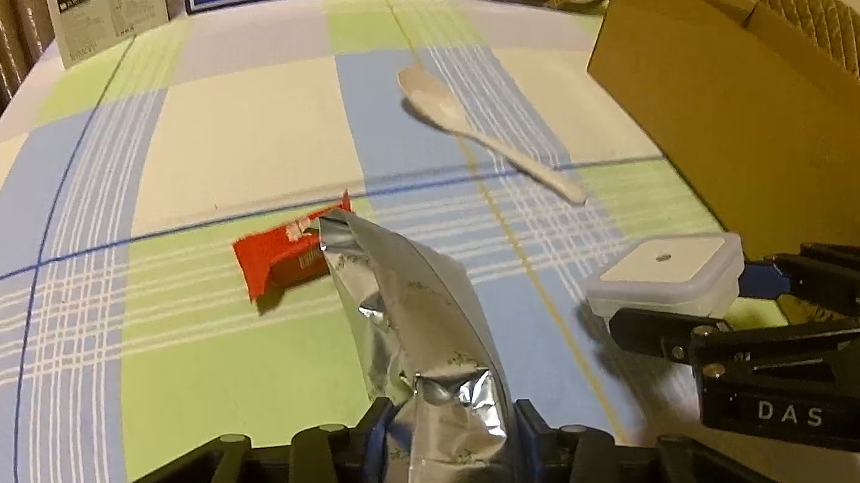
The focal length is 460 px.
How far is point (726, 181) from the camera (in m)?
0.278
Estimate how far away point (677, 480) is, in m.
0.073
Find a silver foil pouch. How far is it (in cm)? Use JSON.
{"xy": [412, 313], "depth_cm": 12.8}
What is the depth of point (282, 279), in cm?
20.8
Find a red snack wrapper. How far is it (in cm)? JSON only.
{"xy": [281, 261], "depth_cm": 20.1}
